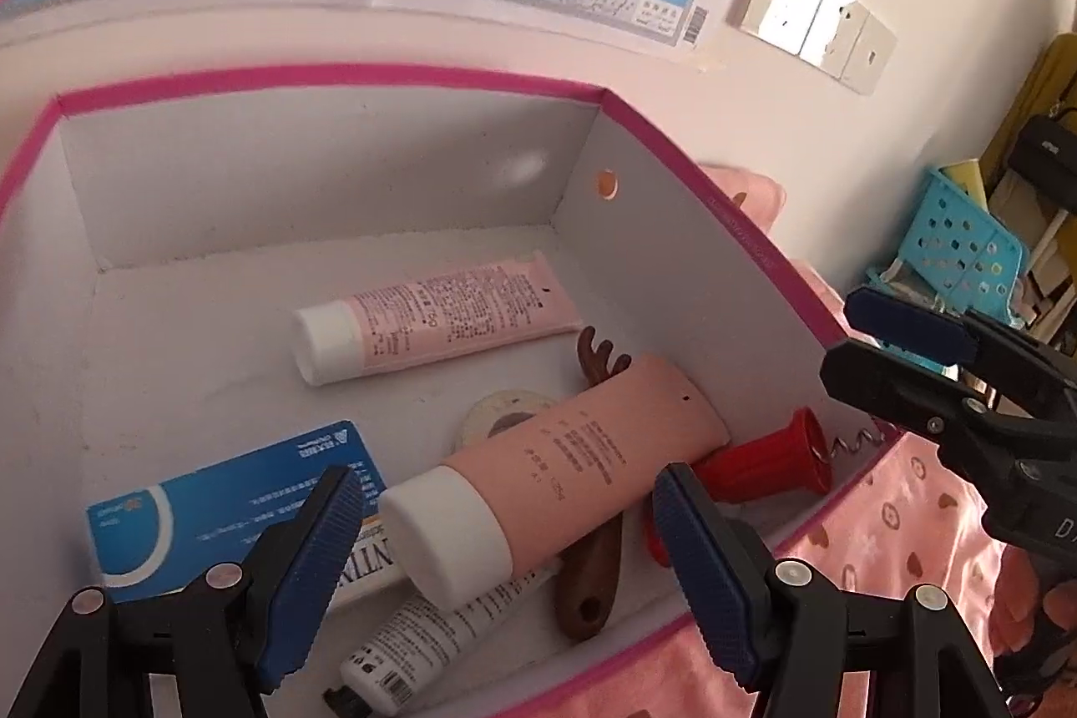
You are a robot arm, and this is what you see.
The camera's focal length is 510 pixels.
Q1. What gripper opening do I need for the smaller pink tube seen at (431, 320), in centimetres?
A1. Roughly 3.8 centimetres.

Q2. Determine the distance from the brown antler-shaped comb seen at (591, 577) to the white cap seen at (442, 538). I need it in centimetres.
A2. Roughly 7.5 centimetres.

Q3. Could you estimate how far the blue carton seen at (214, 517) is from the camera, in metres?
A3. Roughly 0.139 metres.

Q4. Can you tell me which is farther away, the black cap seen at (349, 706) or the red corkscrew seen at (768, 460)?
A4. The red corkscrew.

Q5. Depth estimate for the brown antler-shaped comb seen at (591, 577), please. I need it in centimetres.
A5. Roughly 18.1 centimetres.

